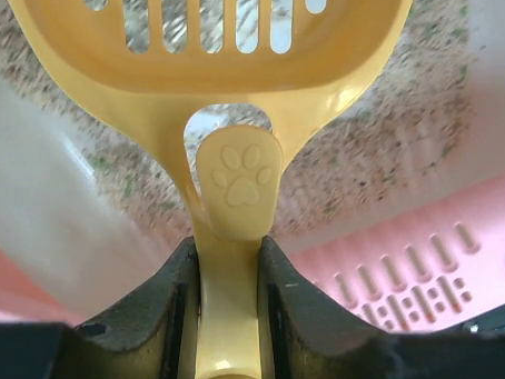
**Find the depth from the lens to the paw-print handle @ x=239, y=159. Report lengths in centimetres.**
11.0 centimetres, roughly.

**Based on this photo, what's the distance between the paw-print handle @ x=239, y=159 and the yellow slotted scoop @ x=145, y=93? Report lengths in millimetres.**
It's about 28 millimetres.

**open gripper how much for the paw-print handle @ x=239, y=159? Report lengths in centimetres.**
Roughly 2.0 centimetres.

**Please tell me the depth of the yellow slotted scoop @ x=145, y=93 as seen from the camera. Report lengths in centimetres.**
10.4 centimetres, roughly.

